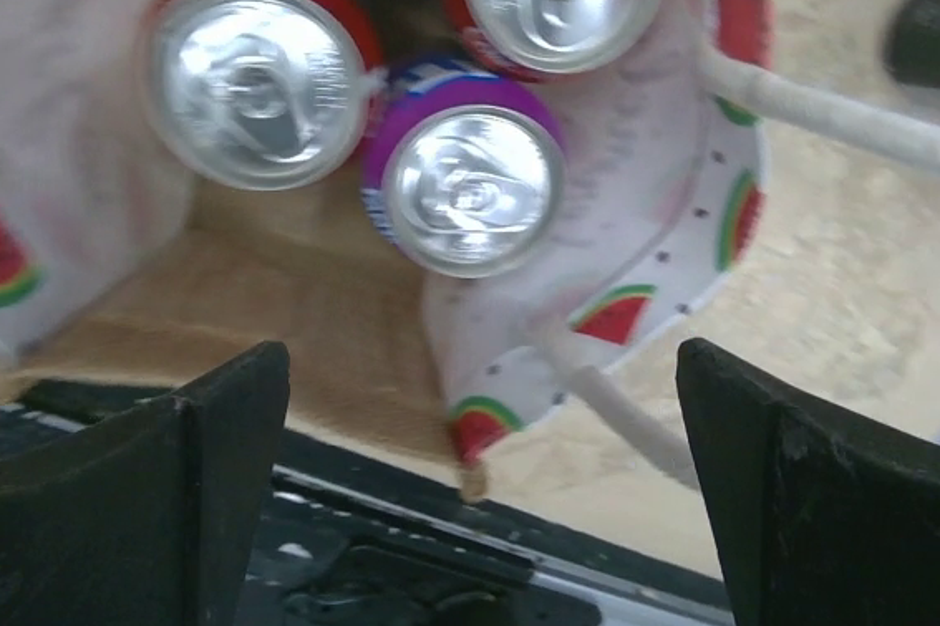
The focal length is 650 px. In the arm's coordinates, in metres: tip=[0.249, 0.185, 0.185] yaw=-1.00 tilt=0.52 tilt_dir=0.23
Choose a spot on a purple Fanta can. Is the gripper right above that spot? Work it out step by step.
Purple Fanta can: at (463, 181)
Spot straight below the gripper: (448, 262)
Error right in the picture ≈ 0.005 m
Error up in the picture ≈ 0.026 m
Picture right, in the arm's axes = (cos(yaw), sin(yaw)) = (cos(-1.00), sin(-1.00)) = (0.540, -0.841)
Picture up, in the arm's axes = (-sin(yaw), cos(yaw)) = (0.841, 0.540)
Move = error right · picture right + error up · picture up = 0.005 · (0.540, -0.841) + 0.026 · (0.841, 0.540) = (0.025, 0.010) m
New position = tip + move = (0.249, 0.185) + (0.025, 0.010) = (0.274, 0.195) m
Length of the move = √(0.025² + 0.010²) = 0.027 m
Lined up (within 0.02 m)? 0.027 ≥ 0.02, so no
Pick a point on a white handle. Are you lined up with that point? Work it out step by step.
White handle: at (937, 149)
Spot straight below the gripper: (448, 262)
Error right in the picture ≈ 0.091 m
Error up in the picture ≈ 0.046 m
Picture right, in the arm's axes = (cos(yaw), sin(yaw)) = (cos(-1.00), sin(-1.00)) = (0.540, -0.841)
Picture up, in the arm's axes = (-sin(yaw), cos(yaw)) = (0.841, 0.540)
Move = error right · picture right + error up · picture up = 0.091 · (0.540, -0.841) + 0.046 · (0.841, 0.540) = (0.088, -0.052) m
New position = tip + move = (0.249, 0.185) + (0.088, -0.052) = (0.337, 0.133) m
Length of the move = √(0.088² + (-0.052)²) = 0.102 m
Lined up (within 0.02 m)? 0.102 ≥ 0.02, so no
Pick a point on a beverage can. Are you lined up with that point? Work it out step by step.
Beverage can: at (261, 62)
Spot straight below the gripper: (448, 262)
Error right in the picture ≈ -0.048 m
Error up in the picture ≈ 0.060 m
Picture right, in the arm's axes = (cos(yaw), sin(yaw)) = (cos(-1.00), sin(-1.00)) = (0.540, -0.841)
Picture up, in the arm's axes = (-sin(yaw), cos(yaw)) = (0.841, 0.540)
Move = error right · picture right + error up · picture up = -0.048 · (0.540, -0.841) + 0.060 · (0.841, 0.540) = (0.025, 0.073) m
New position = tip + move = (0.249, 0.185) + (0.025, 0.073) = (0.274, 0.258) m
Length of the move = √(0.025² + 0.073²) = 0.077 m
Lined up (within 0.02 m)? 0.077 ≥ 0.02, so no
